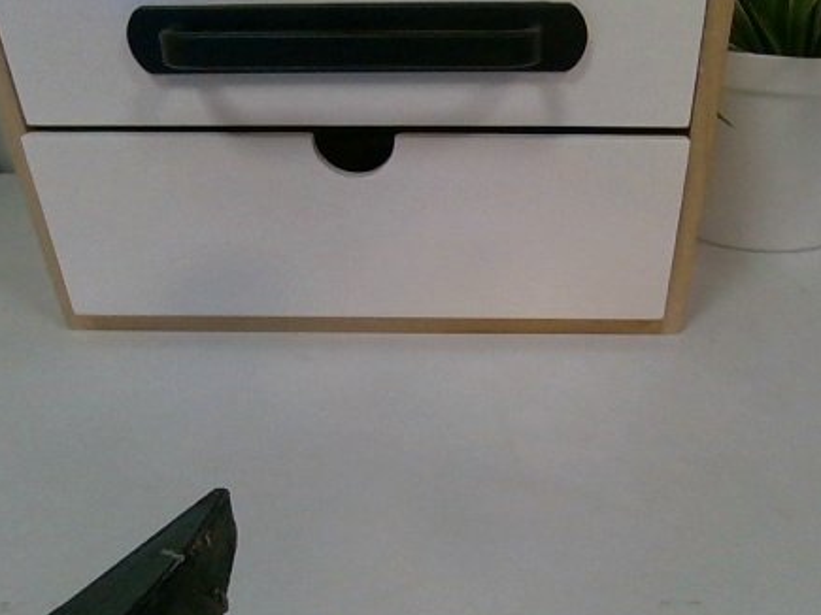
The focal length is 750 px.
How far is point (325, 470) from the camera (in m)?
0.33
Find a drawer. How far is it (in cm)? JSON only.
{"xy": [197, 225], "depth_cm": 38.5}
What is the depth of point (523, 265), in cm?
39.5
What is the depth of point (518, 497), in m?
0.32
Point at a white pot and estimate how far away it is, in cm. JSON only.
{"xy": [801, 132], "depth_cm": 46.4}
